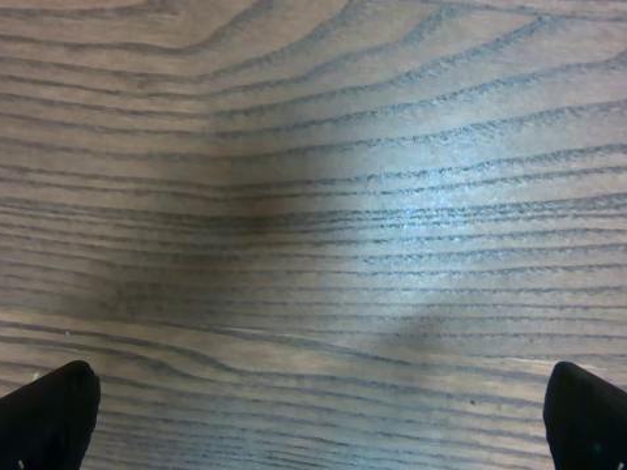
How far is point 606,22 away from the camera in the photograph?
14.5cm

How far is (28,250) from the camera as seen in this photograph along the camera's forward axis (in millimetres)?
153

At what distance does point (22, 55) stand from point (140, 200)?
67mm

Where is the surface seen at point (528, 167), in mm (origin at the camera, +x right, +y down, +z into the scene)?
(75, -24, 147)

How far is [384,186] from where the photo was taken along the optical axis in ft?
0.49

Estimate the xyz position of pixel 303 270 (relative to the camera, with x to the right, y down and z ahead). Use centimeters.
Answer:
(-0.3, 1.3, 15.0)

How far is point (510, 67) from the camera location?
147 millimetres

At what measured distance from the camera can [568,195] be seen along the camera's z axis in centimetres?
14.7

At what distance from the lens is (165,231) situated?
0.15 m

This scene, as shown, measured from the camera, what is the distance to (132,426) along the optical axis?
153 mm

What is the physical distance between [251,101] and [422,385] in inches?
4.64

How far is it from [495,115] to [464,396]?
0.10m

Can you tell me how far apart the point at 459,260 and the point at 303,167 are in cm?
6.4

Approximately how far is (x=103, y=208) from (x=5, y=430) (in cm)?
9.8

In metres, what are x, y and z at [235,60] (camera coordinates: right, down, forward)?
(-0.027, -0.061, 0.149)

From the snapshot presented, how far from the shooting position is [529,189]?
14.8cm

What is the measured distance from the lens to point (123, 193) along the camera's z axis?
5.95 inches

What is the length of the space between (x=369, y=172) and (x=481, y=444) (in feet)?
0.35
